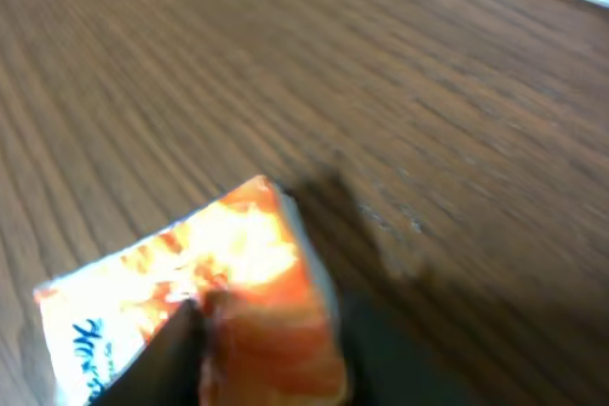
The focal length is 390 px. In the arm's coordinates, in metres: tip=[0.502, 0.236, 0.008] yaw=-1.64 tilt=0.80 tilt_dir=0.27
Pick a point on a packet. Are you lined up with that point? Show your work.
Packet: pixel (230, 272)
Where the gripper would land if lowered straight down: (261, 330)
Gap right in the picture ~ -0.002 m
Gap up in the picture ~ 0.012 m
Picture right, in the arm's axes = (cos(yaw), sin(yaw)) = (cos(-1.64), sin(-1.64)) = (-0.069, -0.998)
Picture up, in the arm's axes = (-sin(yaw), cos(yaw)) = (0.998, -0.069)
Move = gap right * picture right + gap up * picture up = -0.002 * (-0.069, -0.998) + 0.012 * (0.998, -0.069) = (0.012, 0.001) m
New position = tip + move = (0.502, 0.236) + (0.012, 0.001) = (0.514, 0.237) m
Length of the move = sqrt(0.012**2 + 0.001**2) = 0.012 m
Lined up (within 0.02 m)? 0.012 < 0.02, so yes
